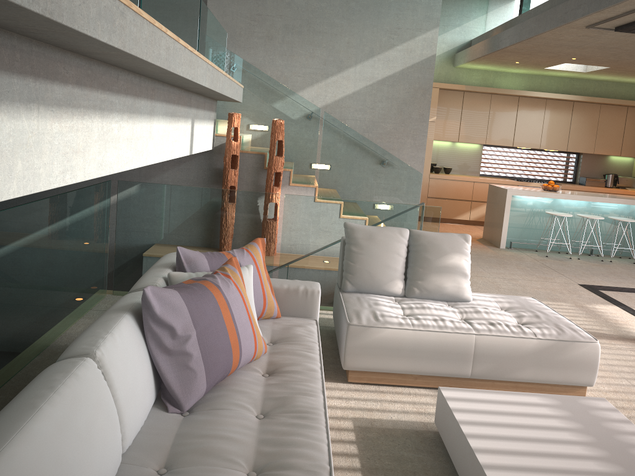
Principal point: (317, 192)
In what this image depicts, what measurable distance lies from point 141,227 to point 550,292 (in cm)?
432

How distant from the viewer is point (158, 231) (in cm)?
458

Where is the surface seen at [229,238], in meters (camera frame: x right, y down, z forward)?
(-0.74, 0.39, 4.61)

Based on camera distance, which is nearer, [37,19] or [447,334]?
[37,19]

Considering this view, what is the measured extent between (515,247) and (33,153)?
7653 mm

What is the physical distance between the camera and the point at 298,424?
2.10m

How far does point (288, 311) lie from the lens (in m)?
3.33

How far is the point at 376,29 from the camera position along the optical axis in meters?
7.82

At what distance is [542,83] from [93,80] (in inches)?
387

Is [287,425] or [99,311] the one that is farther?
[99,311]

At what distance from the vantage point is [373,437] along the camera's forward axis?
2.80m

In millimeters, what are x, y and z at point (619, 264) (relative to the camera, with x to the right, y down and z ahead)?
(4326, 1035, 7842)

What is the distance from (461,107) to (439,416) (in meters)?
8.18

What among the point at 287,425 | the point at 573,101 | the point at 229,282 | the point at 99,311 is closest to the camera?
the point at 287,425

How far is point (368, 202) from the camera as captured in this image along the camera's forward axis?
4.62 m

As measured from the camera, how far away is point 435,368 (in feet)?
10.9

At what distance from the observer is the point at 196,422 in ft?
6.80

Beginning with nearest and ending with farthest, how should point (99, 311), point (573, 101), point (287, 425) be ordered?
1. point (287, 425)
2. point (99, 311)
3. point (573, 101)

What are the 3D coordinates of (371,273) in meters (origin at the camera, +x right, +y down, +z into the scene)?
(0.39, 0.58, 3.91)

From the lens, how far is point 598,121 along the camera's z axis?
10371mm

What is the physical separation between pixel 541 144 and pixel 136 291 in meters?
9.46

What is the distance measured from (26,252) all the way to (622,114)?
34.6ft

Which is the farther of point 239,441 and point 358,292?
point 358,292
